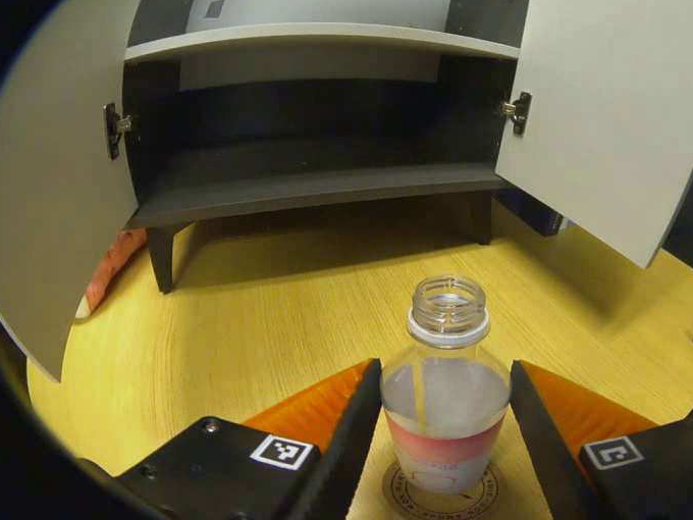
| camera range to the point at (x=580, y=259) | 36 cm |
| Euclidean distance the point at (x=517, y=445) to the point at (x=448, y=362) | 16 cm |
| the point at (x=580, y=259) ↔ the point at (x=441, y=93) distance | 39 cm |
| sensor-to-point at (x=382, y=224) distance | 46 cm |
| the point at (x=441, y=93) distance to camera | 47 cm |
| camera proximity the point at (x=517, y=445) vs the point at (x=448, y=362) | the point at (x=448, y=362) |
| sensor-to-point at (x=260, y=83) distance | 46 cm |
